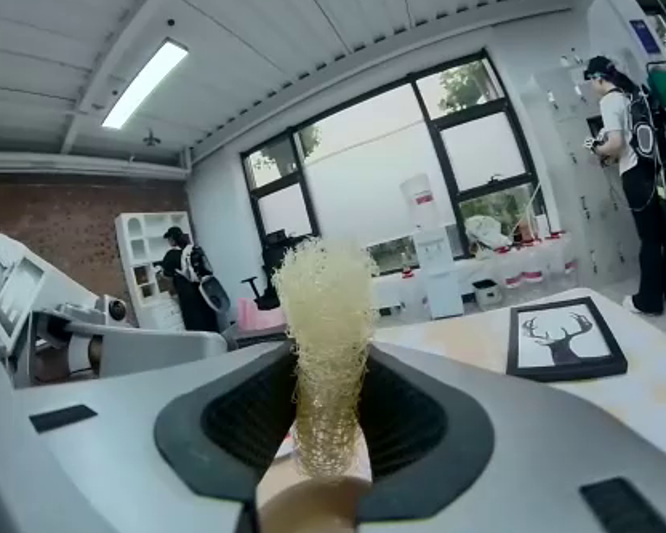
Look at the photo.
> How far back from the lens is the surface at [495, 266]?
200 centimetres.
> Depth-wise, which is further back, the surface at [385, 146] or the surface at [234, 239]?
The surface at [234, 239].
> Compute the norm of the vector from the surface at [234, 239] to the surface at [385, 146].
235 centimetres.
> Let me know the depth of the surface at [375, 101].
238 centimetres.
